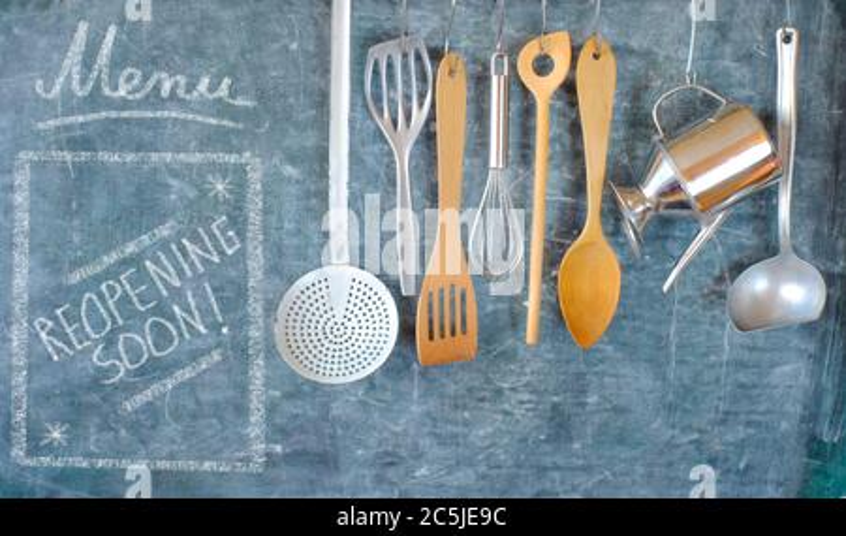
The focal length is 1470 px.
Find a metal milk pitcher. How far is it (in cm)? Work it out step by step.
Location: (700, 173)
Endpoints: (630, 243), (756, 115)
Apparent size = √((756 − 630)² + (243 − 115)²) = 180 px
Real size ≈ 16.8 cm
Distance = focal length × real size ÷ apparent size = 1470 × 16.8 ÷ 180 = 137.2 cm
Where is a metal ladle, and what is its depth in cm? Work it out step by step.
Location: (788, 269)
Endpoints: (773, 326), (792, 29)
Apparent size = √((792 − 773)² + (326 − 29)²) = 298 px
Real size ≈ 28.7 cm
Distance = focal length × real size ÷ apparent size = 1470 × 28.7 ÷ 298 = 141.6 cm
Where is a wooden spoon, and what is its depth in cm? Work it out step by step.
Location: (593, 247)
Endpoints: (585, 348), (596, 40)
Apparent size = √((596 − 585)² + (348 − 40)²) = 308 px
Real size ≈ 29.9 cm
Distance = focal length × real size ÷ apparent size = 1470 × 29.9 ÷ 308 = 142.7 cm
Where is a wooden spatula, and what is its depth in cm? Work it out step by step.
Location: (448, 249)
Endpoints: (444, 362), (452, 53)
Apparent size = √((452 − 444)² + (362 − 53)²) = 309 px
Real size ≈ 29.9 cm
Distance = focal length × real size ÷ apparent size = 1470 × 29.9 ÷ 309 = 142.2 cm
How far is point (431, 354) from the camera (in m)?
1.43
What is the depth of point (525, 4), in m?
1.43
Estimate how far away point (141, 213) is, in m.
1.44
